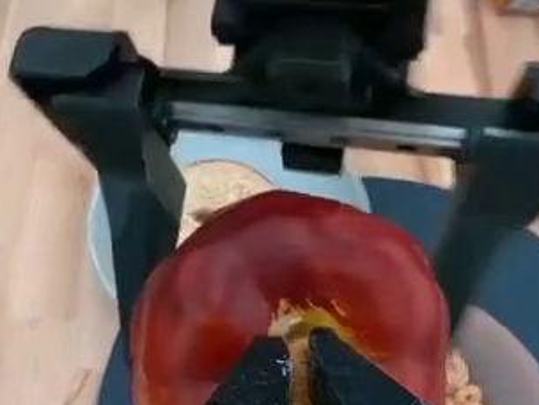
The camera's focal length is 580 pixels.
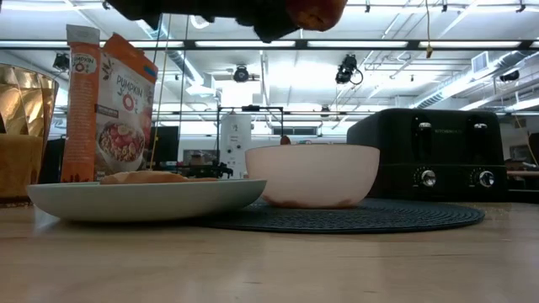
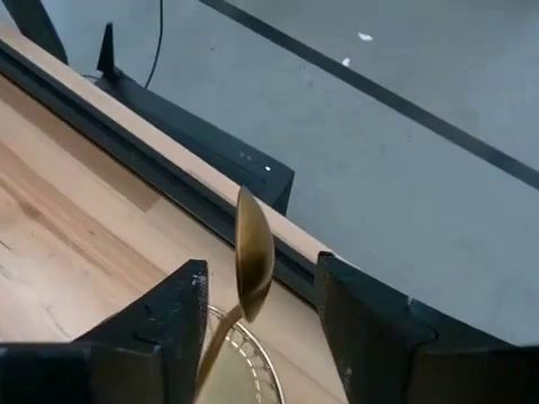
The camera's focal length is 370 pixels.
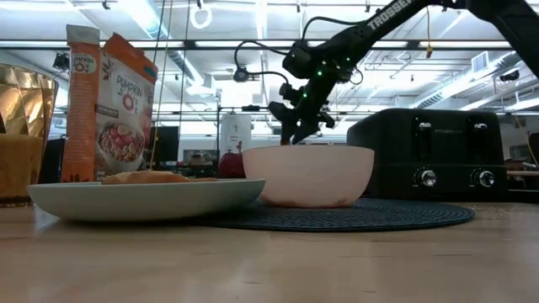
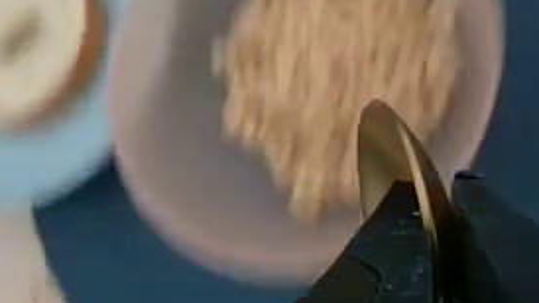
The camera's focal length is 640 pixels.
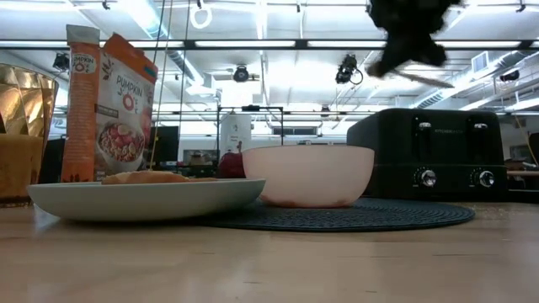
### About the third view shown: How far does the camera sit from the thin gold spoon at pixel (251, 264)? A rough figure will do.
about 4 in

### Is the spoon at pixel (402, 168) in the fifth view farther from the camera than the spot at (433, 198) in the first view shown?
nope

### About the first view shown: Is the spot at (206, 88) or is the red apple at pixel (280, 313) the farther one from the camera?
the spot at (206, 88)

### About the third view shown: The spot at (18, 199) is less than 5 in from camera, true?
nope

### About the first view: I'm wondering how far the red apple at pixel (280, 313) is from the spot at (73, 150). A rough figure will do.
about 15 in

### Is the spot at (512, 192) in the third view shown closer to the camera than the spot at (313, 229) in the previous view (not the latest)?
nope

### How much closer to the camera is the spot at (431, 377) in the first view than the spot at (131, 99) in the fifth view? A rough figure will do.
7 in

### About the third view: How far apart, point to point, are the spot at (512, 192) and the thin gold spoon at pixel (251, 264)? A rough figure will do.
about 60 in

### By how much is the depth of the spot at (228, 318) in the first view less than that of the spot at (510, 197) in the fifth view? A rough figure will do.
6 in

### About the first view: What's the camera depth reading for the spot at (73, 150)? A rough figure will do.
about 18 in

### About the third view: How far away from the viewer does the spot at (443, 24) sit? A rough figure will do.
about 66 in

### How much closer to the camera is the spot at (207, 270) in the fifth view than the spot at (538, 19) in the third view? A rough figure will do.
55 in

